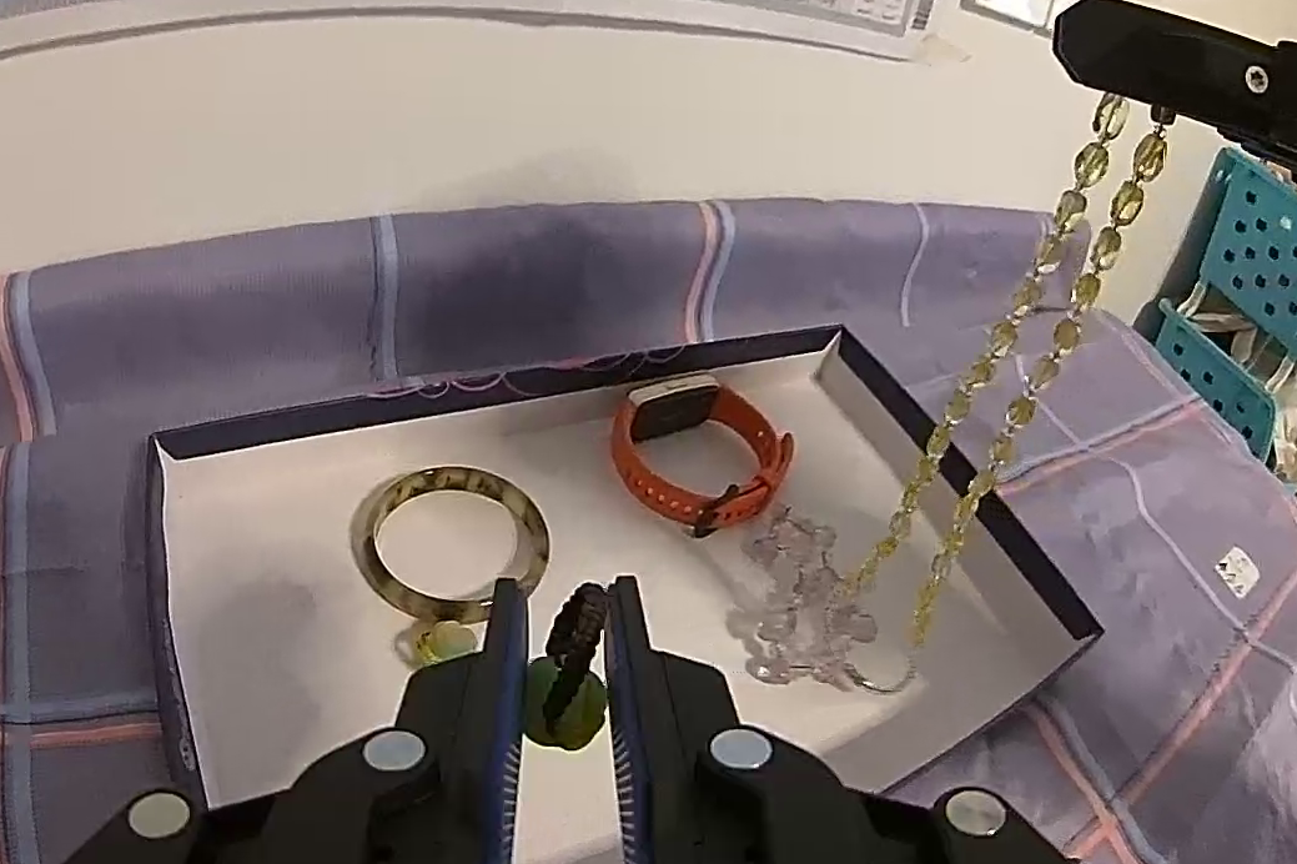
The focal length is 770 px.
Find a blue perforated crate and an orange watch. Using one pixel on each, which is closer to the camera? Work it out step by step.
Blue perforated crate: pixel (1210, 372), depth: about 67.5 cm
Orange watch: pixel (668, 406), depth: about 29.8 cm
Comparison: 29.8 < 67.5
Closer to the camera: orange watch
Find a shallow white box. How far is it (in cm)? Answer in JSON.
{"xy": [280, 659], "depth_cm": 21.2}
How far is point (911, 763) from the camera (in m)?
0.213
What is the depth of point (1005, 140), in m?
0.453
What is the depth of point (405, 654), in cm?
22.2
